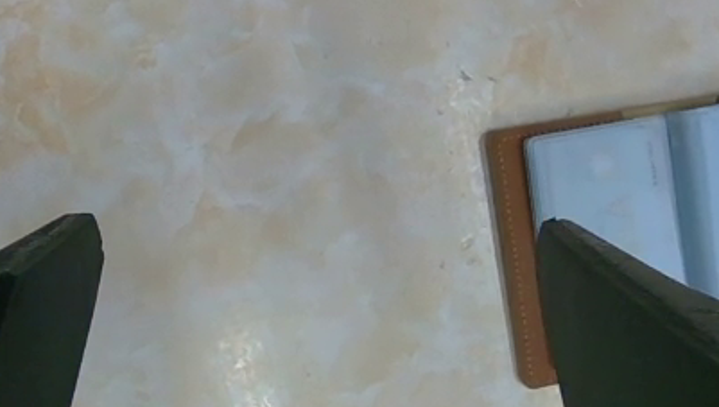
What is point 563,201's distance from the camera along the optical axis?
0.31 meters

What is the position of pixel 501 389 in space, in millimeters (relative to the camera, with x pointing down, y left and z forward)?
(73, -55, 319)

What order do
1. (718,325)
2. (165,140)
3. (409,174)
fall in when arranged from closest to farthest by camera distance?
(718,325)
(165,140)
(409,174)

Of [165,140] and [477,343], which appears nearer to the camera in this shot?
[165,140]

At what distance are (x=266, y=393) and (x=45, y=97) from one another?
5.42 inches

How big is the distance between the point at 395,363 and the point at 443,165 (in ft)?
0.26

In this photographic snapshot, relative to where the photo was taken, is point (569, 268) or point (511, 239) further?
point (511, 239)

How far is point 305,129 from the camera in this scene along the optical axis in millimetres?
296

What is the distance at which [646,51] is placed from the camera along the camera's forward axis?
32.5 cm

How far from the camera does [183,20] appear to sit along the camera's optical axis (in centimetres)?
28.4

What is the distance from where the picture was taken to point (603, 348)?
0.12m

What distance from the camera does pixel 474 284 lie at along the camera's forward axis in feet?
1.03

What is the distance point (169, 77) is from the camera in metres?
0.28

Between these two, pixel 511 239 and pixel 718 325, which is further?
pixel 511 239

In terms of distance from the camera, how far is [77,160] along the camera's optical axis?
27.8cm

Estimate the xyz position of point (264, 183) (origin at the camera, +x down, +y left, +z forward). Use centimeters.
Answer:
(-0.8, 3.7, 29.4)

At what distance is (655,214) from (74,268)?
25.0cm

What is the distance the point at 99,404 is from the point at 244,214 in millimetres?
87

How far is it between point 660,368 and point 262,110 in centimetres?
21.4

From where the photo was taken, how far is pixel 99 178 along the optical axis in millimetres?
280

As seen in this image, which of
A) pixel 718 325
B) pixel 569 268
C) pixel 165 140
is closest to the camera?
pixel 718 325

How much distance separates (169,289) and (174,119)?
0.208 feet

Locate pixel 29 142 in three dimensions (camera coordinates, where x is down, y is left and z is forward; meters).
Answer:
(-0.022, 0.121, 0.274)
